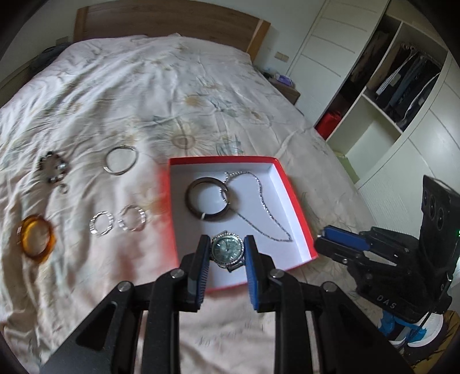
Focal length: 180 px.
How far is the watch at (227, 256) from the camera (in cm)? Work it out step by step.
Physical span ~ 2.7 cm
Opposite edges: (227, 231), (227, 271)
Span in pixels = 271 - 231 = 40 px
Distance from the camera = focal length * physical span / span in pixels = 180 * 2.7 / 40 = 12.2 cm
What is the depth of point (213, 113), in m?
0.455
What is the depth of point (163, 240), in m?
0.232
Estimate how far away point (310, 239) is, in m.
0.260
